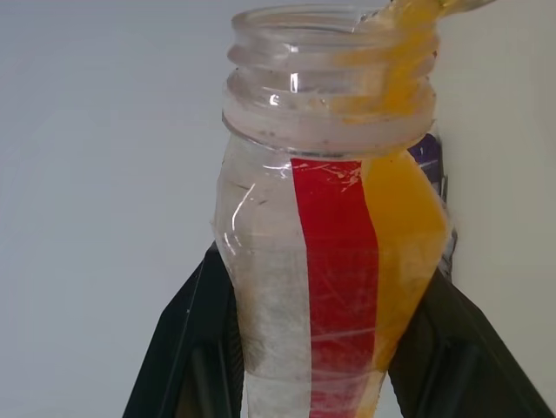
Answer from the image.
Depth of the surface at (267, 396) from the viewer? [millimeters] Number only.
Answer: 77
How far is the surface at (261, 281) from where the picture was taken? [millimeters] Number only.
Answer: 64
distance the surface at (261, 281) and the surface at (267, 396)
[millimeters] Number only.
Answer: 32
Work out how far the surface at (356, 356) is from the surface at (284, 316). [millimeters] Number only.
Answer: 17
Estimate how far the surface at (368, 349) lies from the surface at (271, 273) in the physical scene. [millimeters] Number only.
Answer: 25
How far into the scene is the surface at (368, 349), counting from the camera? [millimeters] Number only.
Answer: 67
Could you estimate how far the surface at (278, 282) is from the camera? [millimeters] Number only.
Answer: 63
